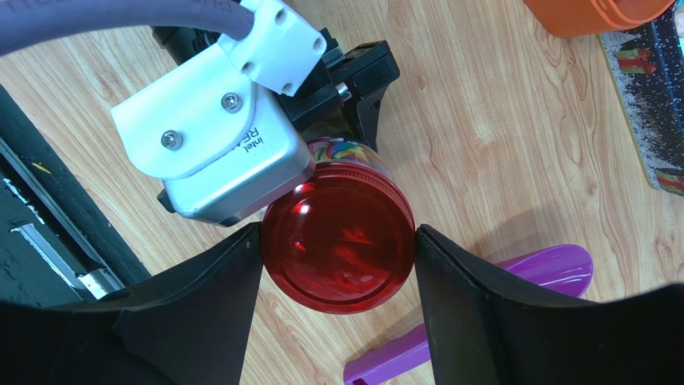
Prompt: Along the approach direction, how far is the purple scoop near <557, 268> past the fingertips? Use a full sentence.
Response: For the fingertips to be even with the purple scoop near <557, 268>, the arm must advance 3.9 centimeters.

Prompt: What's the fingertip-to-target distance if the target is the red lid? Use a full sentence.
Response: Measured at the fingertips, my distance to the red lid is 1.8 centimeters.

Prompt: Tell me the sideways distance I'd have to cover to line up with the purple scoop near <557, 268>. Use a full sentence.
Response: The left/right gap between the gripper fingers and the purple scoop near <557, 268> measures 16.7 centimeters right.

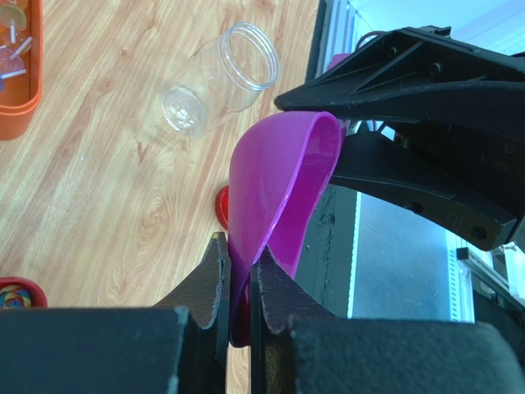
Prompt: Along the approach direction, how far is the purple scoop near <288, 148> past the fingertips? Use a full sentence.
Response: For the fingertips to be even with the purple scoop near <288, 148>, the arm must advance 1.6 centimeters.

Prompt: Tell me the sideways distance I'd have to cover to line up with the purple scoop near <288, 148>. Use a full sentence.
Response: The left/right gap between the gripper fingers and the purple scoop near <288, 148> measures 1.7 centimeters right.

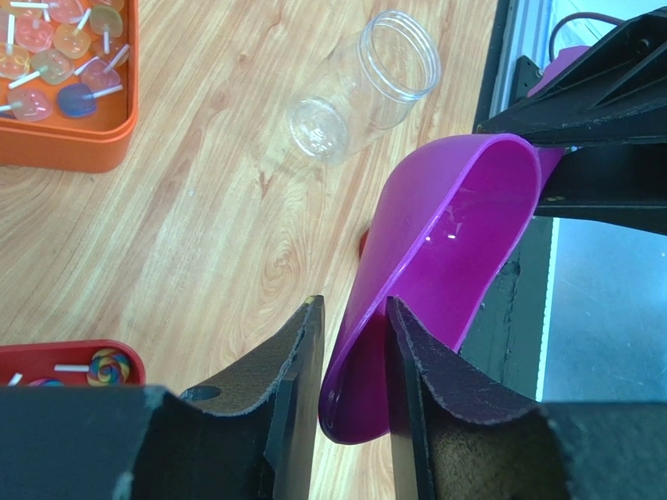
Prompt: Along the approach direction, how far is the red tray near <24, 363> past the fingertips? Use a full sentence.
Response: For the fingertips to be even with the red tray, the arm must advance 3.3 centimeters.

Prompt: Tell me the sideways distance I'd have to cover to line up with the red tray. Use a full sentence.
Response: The left/right gap between the gripper fingers and the red tray measures 19.0 centimeters left.

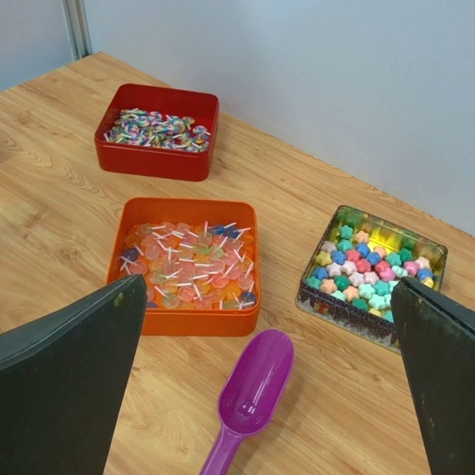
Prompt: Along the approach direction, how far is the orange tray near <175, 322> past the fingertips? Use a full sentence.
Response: For the fingertips to be even with the orange tray near <175, 322>, the arm must advance 16.1 centimeters.

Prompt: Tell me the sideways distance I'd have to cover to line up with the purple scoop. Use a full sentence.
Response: The left/right gap between the gripper fingers and the purple scoop measures 2.1 centimeters left.

